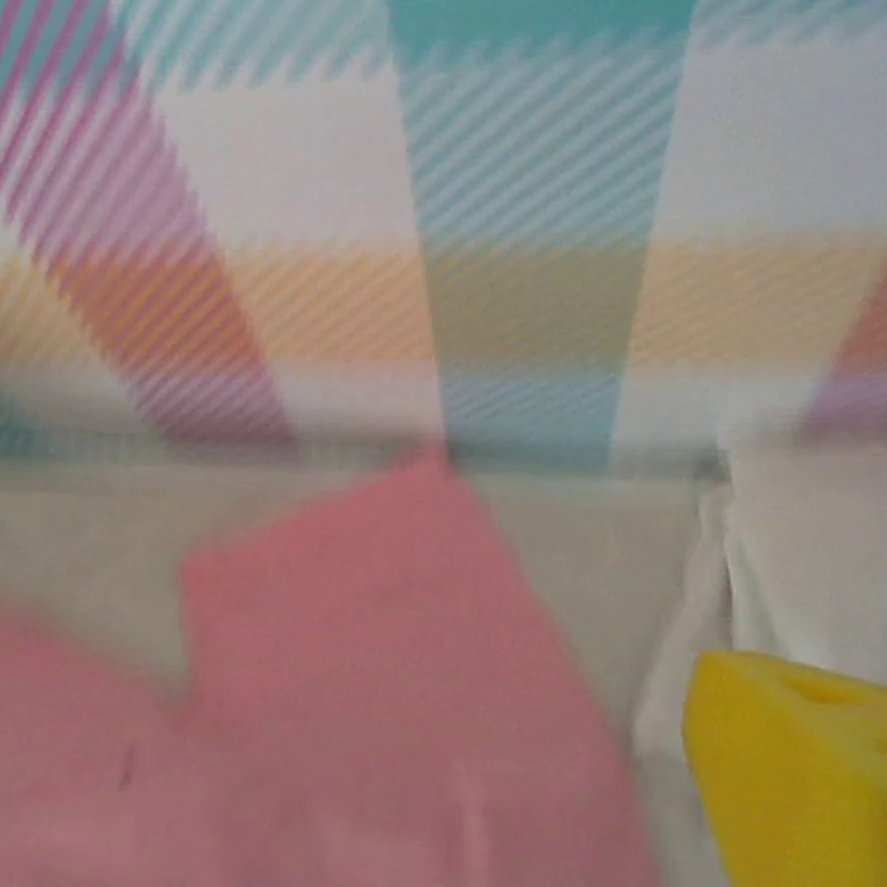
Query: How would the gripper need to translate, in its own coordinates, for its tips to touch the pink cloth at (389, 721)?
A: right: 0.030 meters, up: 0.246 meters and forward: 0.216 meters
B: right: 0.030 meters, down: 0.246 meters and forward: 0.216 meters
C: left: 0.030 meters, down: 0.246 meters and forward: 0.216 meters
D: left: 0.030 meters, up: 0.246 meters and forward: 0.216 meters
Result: B
